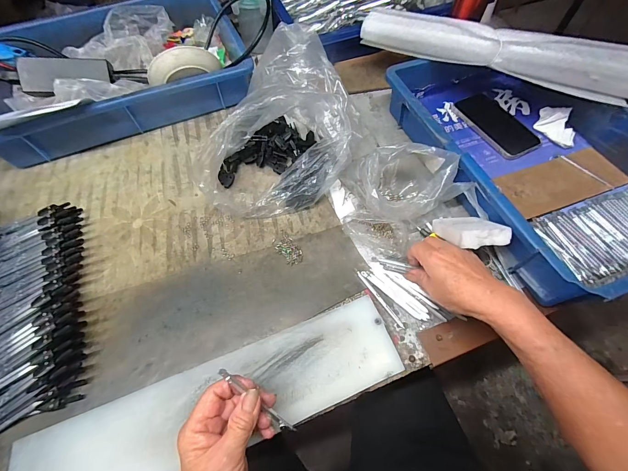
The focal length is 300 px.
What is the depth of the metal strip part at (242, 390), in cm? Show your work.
Opposite edges: (219, 369), (289, 430)
Physical size parallel to the image plane ≈ 8.4 cm
Size in the image = √((289 − 219)² + (430 − 369)²) = 93 px
Depth = focal length × physical size / size in the image = 300 × 8.4 / 93 = 27.1 cm
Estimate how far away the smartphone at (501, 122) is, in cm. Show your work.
Opposite edges: (463, 98), (528, 152)
Physical size parallel to the image plane ≈ 14.4 cm
Size in the image = √((528 − 463)² + (152 − 98)²) = 85 px
Depth = focal length × physical size / size in the image = 300 × 14.4 / 85 = 50.8 cm
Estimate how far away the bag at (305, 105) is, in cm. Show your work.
Opposite edges: (318, 34), (209, 201)
Physical size parallel to the image plane ≈ 29.7 cm
Size in the image = √((318 − 209)² + (201 − 34)²) = 199 px
Depth = focal length × physical size / size in the image = 300 × 29.7 / 199 = 44.8 cm
